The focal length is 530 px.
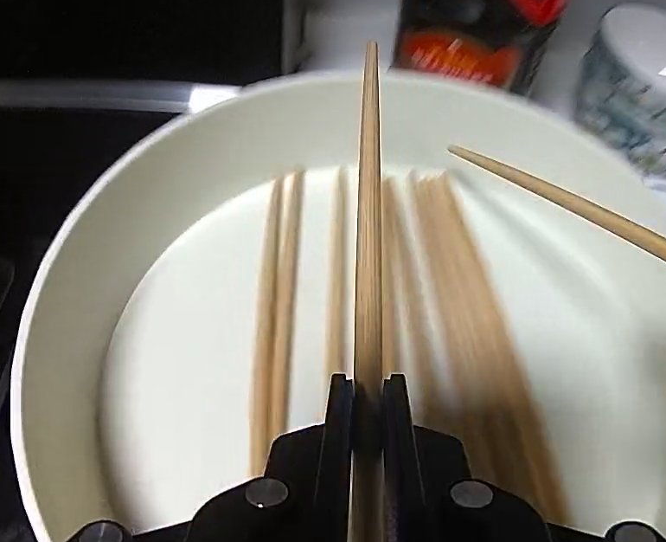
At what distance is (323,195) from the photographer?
276 millimetres

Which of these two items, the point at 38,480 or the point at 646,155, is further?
the point at 646,155

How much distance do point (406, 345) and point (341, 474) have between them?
149 mm

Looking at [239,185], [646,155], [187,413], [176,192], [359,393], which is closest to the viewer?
[359,393]

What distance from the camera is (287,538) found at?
7.3cm

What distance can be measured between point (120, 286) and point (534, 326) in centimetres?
19.3

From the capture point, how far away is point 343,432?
0.097 m

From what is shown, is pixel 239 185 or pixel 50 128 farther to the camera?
pixel 50 128

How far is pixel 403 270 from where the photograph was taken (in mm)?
253

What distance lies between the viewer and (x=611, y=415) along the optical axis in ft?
0.704

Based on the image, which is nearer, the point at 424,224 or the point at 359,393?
the point at 359,393

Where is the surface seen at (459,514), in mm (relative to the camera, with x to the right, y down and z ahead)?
(19, 37, 73)

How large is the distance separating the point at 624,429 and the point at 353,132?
20.1 centimetres

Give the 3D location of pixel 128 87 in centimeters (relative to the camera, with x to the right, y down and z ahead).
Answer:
(-15.2, -13.3, 35.4)

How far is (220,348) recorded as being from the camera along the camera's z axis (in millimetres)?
225

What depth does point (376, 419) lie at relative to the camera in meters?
0.118

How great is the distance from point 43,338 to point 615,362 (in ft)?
0.821

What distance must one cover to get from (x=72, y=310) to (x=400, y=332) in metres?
0.140

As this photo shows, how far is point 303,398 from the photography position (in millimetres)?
213

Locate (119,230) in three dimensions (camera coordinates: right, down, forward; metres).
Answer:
(-0.093, -0.017, 0.217)

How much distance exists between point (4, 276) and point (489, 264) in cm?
26.7

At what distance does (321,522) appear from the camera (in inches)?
2.95

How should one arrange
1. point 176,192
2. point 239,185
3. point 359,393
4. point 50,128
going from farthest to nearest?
point 50,128 → point 239,185 → point 176,192 → point 359,393
